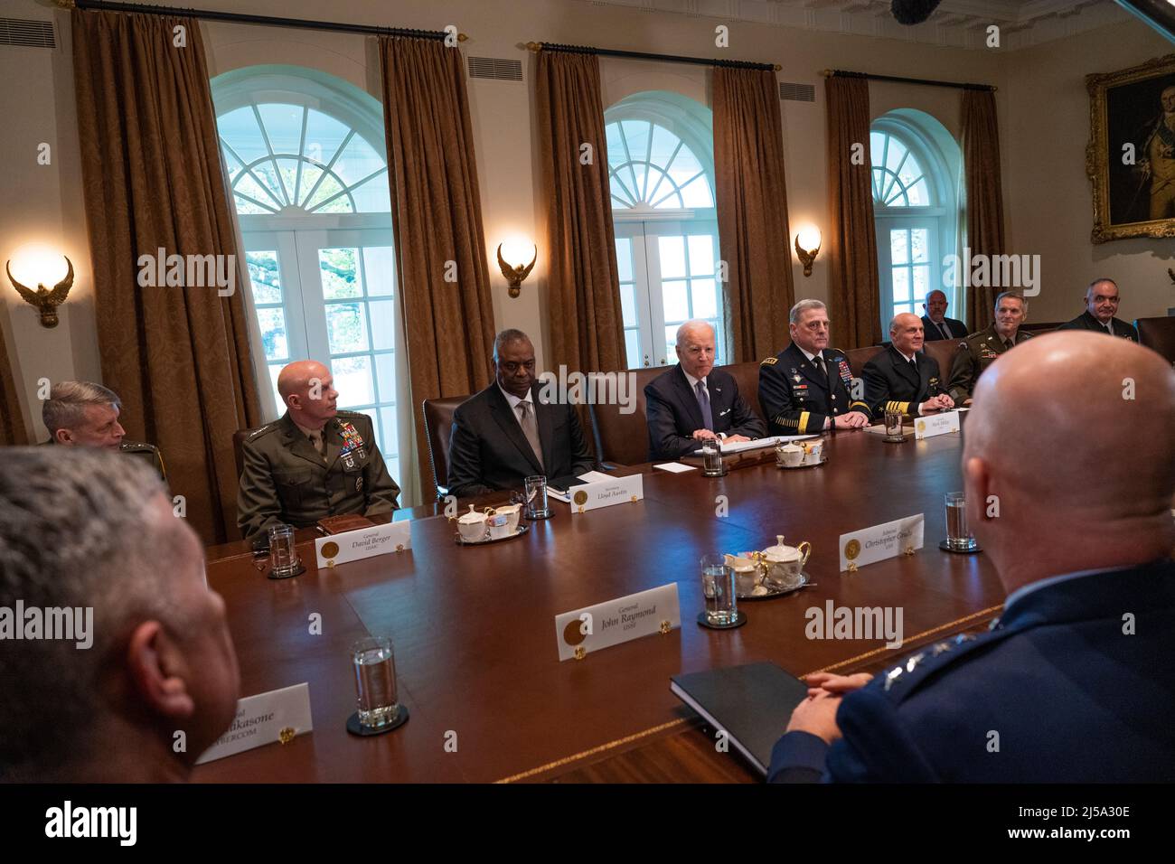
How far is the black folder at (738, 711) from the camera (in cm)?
116.8
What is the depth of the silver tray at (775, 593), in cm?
164.4
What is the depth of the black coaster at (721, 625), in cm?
151.6
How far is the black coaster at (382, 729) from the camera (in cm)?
121.9
